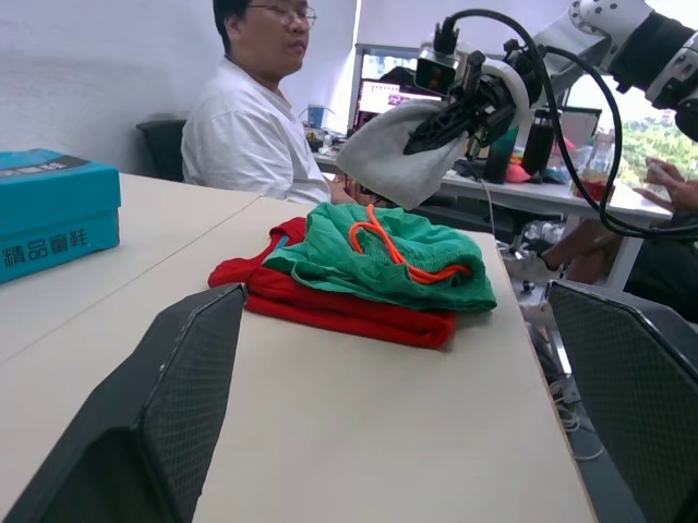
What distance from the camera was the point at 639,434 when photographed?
6.9cm

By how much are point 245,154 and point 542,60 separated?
2.195 feet

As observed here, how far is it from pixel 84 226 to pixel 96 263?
0.132ft

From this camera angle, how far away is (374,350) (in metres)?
0.363

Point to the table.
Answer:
[360, 436]

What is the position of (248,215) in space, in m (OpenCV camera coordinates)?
(-0.152, -0.070, 0.659)

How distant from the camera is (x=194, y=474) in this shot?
68mm

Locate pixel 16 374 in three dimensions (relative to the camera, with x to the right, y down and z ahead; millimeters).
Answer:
(-222, 76, 287)

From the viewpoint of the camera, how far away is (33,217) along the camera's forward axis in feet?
1.290

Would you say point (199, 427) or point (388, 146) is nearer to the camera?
point (199, 427)

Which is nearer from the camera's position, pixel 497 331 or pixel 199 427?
pixel 199 427

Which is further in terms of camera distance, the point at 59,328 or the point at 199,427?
the point at 59,328

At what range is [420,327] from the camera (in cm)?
38.5

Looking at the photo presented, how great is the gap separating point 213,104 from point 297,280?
664mm

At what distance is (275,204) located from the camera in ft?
2.414

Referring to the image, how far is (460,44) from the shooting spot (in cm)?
37.7

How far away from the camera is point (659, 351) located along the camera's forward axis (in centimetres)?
6.5

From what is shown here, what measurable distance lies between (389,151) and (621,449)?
36.3 cm
